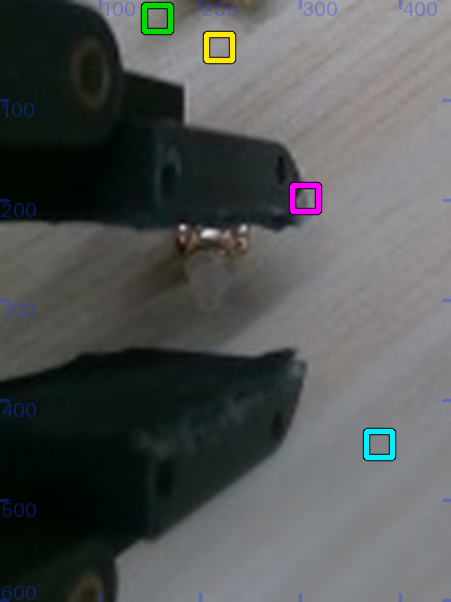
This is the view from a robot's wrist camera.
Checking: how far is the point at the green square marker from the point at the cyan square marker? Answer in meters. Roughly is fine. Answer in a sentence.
The estimated distance from the point at the cyan square marker to the point at the green square marker is 0.07 m.
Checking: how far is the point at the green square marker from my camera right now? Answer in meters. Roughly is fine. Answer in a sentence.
The camera is separated from the point at the green square marker by 0.12 m.
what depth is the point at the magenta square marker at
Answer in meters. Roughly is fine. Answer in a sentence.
Along the camera's viewing axis, the point at the magenta square marker is 0.12 m out.
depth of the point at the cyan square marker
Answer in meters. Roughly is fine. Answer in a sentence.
Relative to the camera, the point at the cyan square marker sits at a depth of 0.12 m.
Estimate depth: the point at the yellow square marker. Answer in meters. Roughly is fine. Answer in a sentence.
The point at the yellow square marker is at a depth of 0.12 m.
